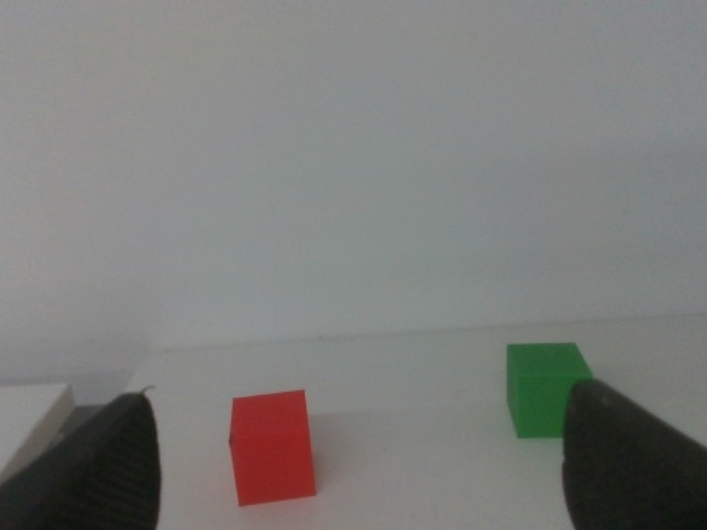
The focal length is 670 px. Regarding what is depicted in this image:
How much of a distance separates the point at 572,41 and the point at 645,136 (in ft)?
0.37

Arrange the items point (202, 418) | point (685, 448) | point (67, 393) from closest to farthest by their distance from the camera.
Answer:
1. point (685, 448)
2. point (202, 418)
3. point (67, 393)

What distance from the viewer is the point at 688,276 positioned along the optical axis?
0.66m

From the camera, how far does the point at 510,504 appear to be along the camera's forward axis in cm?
41.3

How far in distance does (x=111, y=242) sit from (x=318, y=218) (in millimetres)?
195

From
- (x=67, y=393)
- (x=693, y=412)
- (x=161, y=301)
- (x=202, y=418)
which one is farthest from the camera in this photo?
(x=161, y=301)

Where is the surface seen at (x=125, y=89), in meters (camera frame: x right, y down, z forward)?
(-0.196, -0.152, 0.574)

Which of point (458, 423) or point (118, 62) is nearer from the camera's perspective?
point (458, 423)

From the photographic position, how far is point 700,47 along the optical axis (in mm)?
586

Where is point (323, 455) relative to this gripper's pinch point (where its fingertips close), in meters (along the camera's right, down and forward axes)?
(-0.024, 0.108, 0.359)

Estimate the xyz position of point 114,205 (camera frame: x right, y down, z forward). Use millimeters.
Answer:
(-219, -55, 609)

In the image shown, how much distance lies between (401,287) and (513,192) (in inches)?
5.44

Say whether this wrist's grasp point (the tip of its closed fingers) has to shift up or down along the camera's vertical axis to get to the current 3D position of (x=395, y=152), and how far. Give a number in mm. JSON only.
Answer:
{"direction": "up", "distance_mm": 131}

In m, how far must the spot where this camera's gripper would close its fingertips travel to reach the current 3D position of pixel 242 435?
0.32

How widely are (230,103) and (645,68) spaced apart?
1.198 ft

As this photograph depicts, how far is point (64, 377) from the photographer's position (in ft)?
2.19

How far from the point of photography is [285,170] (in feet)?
1.98

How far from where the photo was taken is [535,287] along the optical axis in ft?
2.15

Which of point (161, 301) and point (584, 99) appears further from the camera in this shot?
point (161, 301)

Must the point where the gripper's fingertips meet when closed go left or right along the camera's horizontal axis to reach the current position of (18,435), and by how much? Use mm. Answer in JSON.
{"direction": "left", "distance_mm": 261}

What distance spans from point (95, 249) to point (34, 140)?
4.28 inches

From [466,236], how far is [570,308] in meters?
0.13

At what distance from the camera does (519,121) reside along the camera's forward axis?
600 mm

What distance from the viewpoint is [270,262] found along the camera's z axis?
0.63 meters

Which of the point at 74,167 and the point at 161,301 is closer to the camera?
the point at 74,167

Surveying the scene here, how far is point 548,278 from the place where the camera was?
65.3cm

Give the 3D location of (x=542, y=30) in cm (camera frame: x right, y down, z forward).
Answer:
(16.1, -20.0, 57.3)
